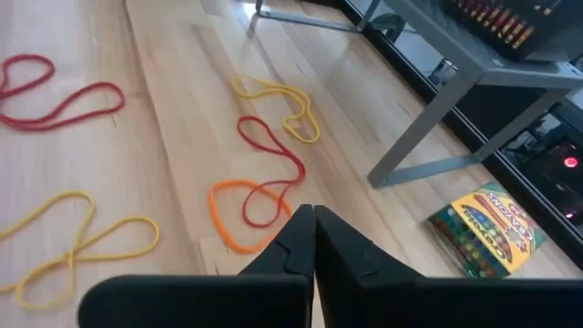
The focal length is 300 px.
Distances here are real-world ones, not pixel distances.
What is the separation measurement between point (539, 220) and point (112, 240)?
1.456 ft

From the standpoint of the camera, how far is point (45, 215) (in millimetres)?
167

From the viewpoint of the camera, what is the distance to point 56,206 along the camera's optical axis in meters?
0.172

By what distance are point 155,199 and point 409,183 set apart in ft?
0.795

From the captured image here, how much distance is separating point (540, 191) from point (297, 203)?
0.327m

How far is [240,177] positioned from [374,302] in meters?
0.191

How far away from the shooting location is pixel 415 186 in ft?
1.017

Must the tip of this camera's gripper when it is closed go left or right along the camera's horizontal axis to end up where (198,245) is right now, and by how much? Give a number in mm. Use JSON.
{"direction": "left", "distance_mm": 68}

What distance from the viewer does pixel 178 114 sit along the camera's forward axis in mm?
252

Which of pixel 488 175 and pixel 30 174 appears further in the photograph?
pixel 488 175

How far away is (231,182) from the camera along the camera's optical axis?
8.87 inches

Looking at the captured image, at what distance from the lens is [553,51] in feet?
0.730

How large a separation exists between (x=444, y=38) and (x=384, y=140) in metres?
0.149

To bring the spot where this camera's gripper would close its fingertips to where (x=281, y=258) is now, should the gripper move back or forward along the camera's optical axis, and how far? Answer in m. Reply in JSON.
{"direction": "back", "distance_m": 0.044}

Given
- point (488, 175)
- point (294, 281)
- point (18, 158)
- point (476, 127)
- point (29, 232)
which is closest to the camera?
point (294, 281)

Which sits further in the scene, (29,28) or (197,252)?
(29,28)

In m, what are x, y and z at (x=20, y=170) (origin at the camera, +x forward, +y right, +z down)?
(0.177, -0.163, 0.002)

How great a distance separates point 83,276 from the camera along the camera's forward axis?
15.5cm

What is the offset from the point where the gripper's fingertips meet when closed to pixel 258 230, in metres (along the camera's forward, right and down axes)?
(0.101, -0.032, 0.026)

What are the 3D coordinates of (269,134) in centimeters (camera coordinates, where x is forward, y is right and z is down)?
(27.8, -1.9, -3.0)

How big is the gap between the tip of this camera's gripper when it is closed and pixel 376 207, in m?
0.175

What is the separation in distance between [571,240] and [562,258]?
2.5cm

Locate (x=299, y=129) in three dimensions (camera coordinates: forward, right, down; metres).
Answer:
(0.298, 0.010, -0.037)

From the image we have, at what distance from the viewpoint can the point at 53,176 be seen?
0.182 m

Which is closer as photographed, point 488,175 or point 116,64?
point 116,64

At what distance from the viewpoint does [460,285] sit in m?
0.035

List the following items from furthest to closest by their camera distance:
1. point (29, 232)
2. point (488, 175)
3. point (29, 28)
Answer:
point (488, 175), point (29, 28), point (29, 232)
